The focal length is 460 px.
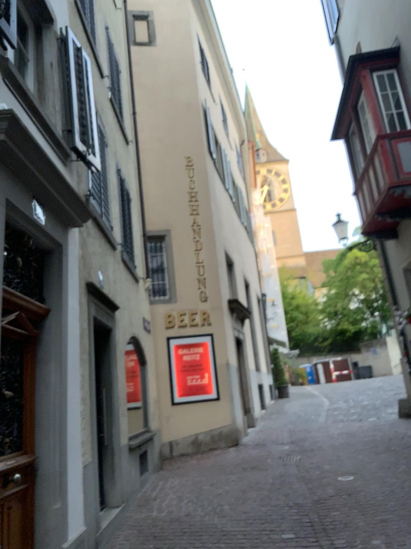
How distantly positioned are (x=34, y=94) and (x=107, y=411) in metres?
3.15

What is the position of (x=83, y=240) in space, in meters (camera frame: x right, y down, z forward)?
(-1.17, -0.31, 4.38)

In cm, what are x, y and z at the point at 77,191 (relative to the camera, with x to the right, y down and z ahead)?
(-114, -72, 405)

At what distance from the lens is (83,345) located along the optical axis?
408 centimetres

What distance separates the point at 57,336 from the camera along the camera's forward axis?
11.7 feet

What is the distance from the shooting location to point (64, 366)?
3.56m

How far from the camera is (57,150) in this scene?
3801 millimetres

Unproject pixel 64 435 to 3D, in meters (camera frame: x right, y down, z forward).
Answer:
(-1.07, 1.22, 3.47)

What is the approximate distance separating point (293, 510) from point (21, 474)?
2967 millimetres

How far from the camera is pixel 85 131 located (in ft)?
14.5

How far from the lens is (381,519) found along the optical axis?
14.1 feet

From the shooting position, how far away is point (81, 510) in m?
3.67

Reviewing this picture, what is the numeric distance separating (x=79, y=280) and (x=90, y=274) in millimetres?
640

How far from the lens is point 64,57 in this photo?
4406 millimetres

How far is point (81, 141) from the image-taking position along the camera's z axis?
4.33m
